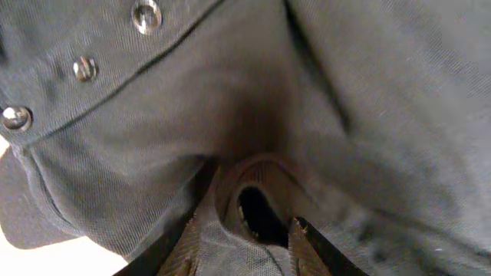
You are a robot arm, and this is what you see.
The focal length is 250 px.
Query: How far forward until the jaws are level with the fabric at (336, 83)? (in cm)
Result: 3.2 centimetres
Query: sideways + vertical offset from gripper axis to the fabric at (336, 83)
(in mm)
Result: 38 millimetres right, then 47 millimetres up
